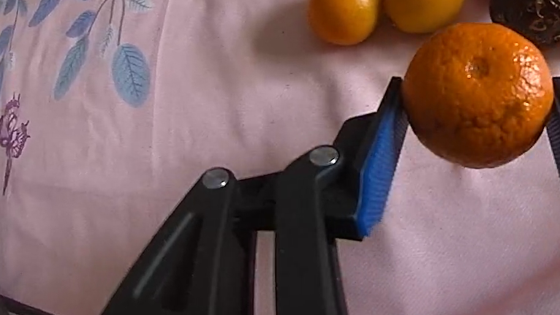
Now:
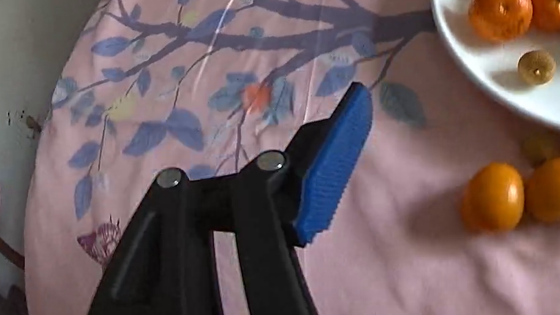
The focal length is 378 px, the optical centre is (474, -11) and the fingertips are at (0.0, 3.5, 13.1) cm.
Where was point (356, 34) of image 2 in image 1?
out of view
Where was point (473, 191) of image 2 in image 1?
out of view
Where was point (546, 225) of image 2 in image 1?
[411, 39]
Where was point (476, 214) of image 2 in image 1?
[324, 22]
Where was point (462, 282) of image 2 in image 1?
[309, 113]
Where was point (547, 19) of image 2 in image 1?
out of view
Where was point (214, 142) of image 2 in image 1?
out of view
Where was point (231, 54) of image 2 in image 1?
out of view
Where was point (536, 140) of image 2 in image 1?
out of view
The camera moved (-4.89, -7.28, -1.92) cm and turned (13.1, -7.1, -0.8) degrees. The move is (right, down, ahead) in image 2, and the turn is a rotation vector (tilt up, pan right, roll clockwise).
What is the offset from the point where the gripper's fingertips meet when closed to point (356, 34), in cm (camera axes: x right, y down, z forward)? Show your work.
Match in image 1: out of view, so can't triangulate
Depth ≈ 28.3 cm
Right of the camera ≈ -9.2 cm
Down from the camera ≈ 3.5 cm
From the fingertips = (right, down, depth) − fingertips = (-9.2, 3.5, 28.3) − (0.0, 3.5, 13.1) = (-9.2, 0.0, 15.2) cm
Between the fingers? no
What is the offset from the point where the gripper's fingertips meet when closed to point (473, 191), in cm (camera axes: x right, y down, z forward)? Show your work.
Match in image 1: out of view, so can't triangulate
Depth ≈ 17.7 cm
Right of the camera ≈ -0.1 cm
Down from the camera ≈ 10.6 cm
From the fingertips = (right, down, depth) − fingertips = (-0.1, 10.6, 17.7) − (0.0, 3.5, 13.1) = (-0.1, 7.1, 4.6) cm
Between the fingers? no
